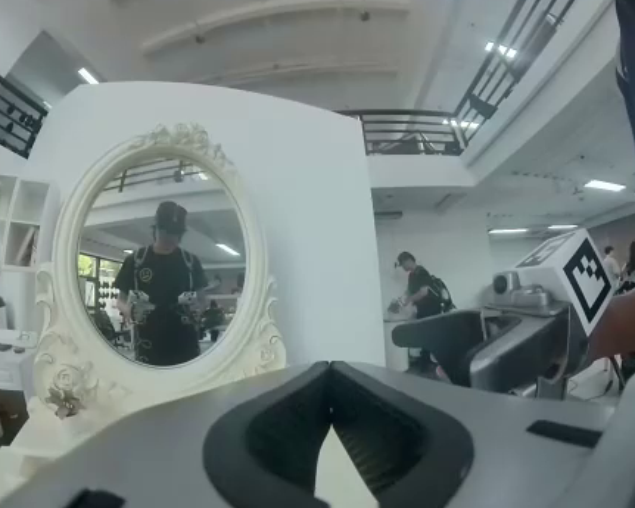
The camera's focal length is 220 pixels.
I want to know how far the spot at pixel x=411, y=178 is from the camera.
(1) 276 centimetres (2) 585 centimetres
(1) 276 centimetres
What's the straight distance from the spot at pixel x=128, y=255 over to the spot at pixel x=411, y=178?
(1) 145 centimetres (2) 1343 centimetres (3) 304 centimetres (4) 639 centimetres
(3) 304 centimetres
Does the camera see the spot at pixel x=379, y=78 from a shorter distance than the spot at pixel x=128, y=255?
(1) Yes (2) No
(2) No
